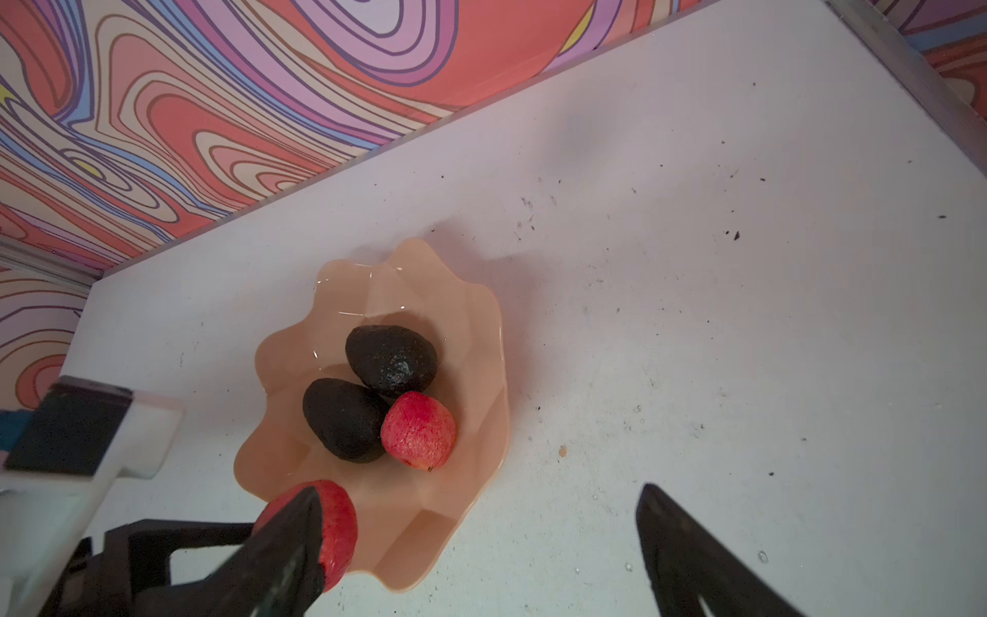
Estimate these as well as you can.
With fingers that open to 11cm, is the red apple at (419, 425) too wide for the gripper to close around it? No
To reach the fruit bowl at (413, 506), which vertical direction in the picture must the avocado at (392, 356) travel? Down
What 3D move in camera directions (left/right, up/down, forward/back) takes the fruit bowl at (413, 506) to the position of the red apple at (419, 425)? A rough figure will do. 1cm right / 7cm up / 2cm back
